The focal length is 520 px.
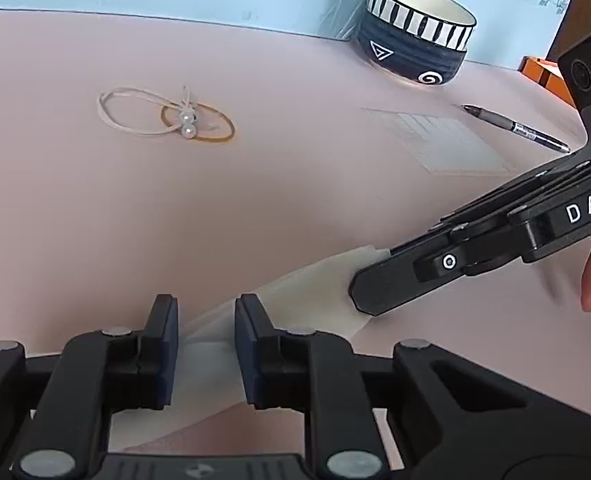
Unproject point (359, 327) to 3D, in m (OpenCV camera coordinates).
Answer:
(0.025, 0.034, 0.200)

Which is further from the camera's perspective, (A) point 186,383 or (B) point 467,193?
(B) point 467,193

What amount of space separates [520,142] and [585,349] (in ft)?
0.934

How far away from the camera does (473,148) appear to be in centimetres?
41.0

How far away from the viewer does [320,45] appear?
19.83 inches

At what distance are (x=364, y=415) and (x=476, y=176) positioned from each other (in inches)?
12.52

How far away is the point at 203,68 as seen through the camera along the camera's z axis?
0.358 metres

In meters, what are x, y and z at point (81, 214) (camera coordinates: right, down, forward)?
(-0.085, -0.009, 0.196)

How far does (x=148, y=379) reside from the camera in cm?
10.3

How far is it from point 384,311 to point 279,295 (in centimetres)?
4.5

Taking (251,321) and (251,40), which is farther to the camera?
(251,40)

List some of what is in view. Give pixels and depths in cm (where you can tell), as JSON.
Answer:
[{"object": "striped bowl", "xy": [419, 30], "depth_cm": 44.8}, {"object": "pen", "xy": [517, 130], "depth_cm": 49.3}, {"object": "clear sheet", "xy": [436, 138]}, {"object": "rubber band", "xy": [199, 124]}, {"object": "shopping bag", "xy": [297, 292], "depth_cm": 18.9}]

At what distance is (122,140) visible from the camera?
0.818 feet

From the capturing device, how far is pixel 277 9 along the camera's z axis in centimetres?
48.3

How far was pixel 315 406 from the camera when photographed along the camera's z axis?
81 mm

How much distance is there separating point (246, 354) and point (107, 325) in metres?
0.061

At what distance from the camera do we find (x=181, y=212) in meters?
0.221

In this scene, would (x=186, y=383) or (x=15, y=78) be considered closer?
(x=186, y=383)
